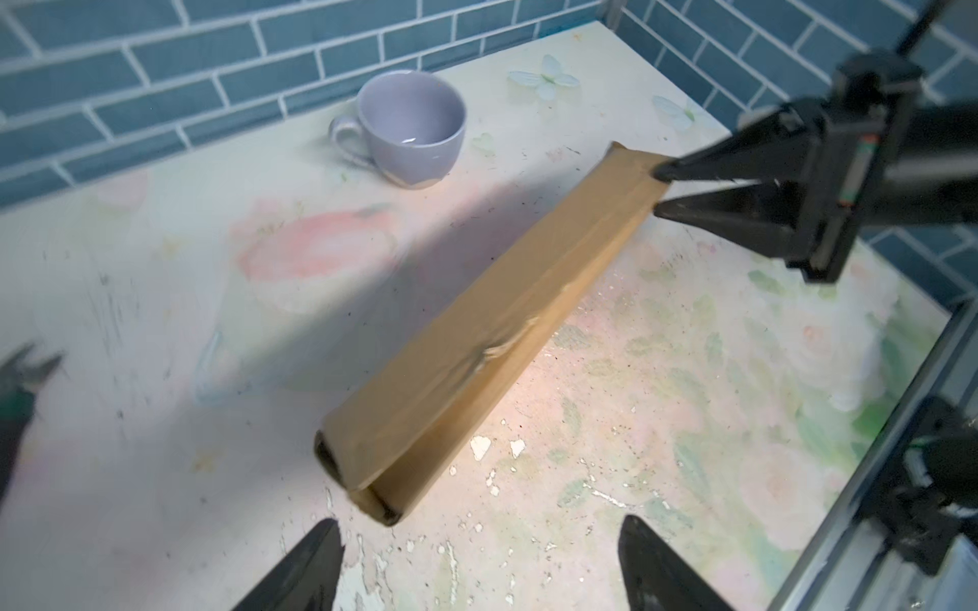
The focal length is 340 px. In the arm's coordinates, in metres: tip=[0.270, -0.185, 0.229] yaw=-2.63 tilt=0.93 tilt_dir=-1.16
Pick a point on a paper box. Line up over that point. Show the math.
Paper box: at (491, 339)
Spot straight below the gripper: (444, 512)
Error right in the image ~ 0.011 m
Error up in the image ~ 0.069 m
Image right, in the arm's axes = (cos(yaw), sin(yaw)) = (cos(-2.63), sin(-2.63)) = (-0.872, -0.490)
Image up, in the arm's axes = (-sin(yaw), cos(yaw)) = (0.490, -0.872)
Move = error right * image right + error up * image up = 0.011 * (-0.872, -0.490) + 0.069 * (0.490, -0.872) = (0.024, -0.066) m
Target = tip + move = (0.270, -0.185) + (0.024, -0.066) = (0.294, -0.251) m
Distance to move = sqrt(0.024**2 + (-0.066)**2) = 0.070 m
Lined up before the move (within 0.02 m)? 0.070 >= 0.02, so no
